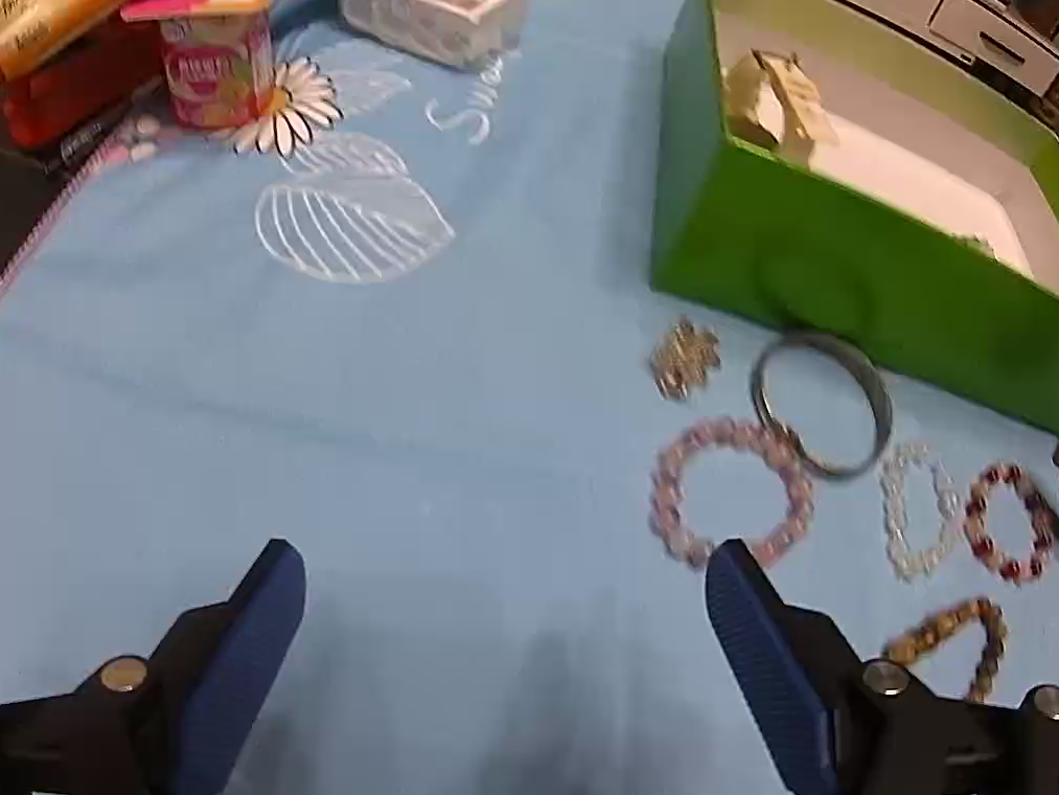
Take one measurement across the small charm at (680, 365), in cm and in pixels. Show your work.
True span ≈ 2.7 cm
Edge pixels: (661, 393), (708, 328)
Apparent span = √((708 − 661)² + (393 − 328)²) = 80 px
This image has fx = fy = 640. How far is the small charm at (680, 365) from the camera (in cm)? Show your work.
Distance from the camera = focal length × true span / apparent span = 640 × 2.7 / 80 = 21.6 cm
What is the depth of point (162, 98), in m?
0.25
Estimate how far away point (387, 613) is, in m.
0.16
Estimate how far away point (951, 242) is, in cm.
17.7
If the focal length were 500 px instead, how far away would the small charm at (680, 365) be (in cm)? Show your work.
Distance from the camera = focal length × true span / apparent span = 500 × 2.7 / 80 = 16.9 cm
